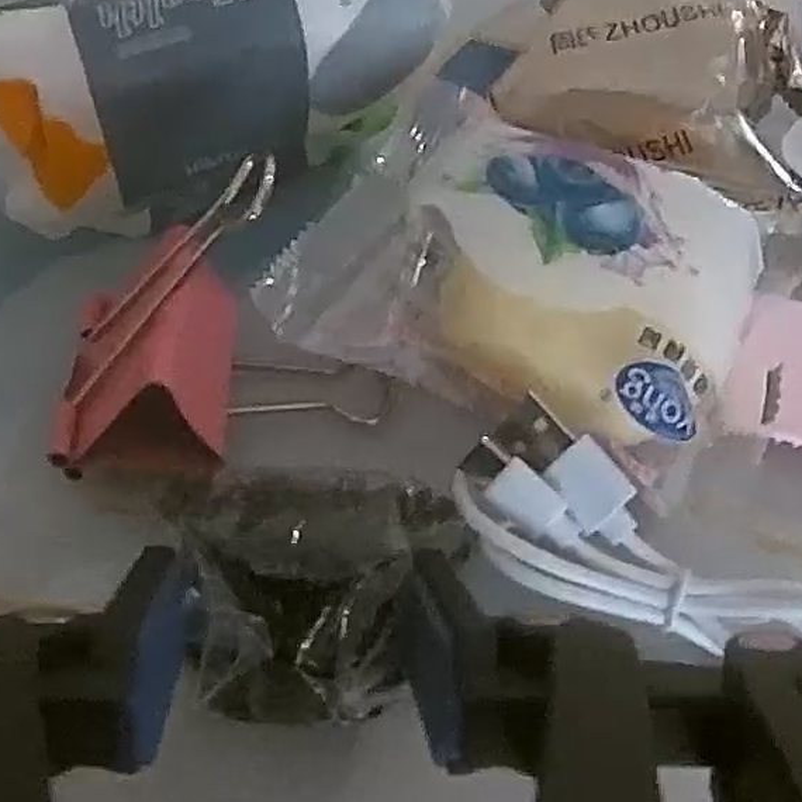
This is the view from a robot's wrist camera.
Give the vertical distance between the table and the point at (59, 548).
0.0 centimetres
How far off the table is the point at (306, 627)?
4.6 centimetres
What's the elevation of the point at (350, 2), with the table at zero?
6.2 centimetres
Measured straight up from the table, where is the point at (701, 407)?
2.7 centimetres
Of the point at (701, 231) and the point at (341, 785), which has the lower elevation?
The point at (341, 785)
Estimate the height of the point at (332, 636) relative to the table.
4.5 centimetres
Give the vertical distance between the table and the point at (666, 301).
3.8 centimetres
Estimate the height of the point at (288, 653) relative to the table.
4.3 centimetres
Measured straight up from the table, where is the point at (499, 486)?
2.4 centimetres
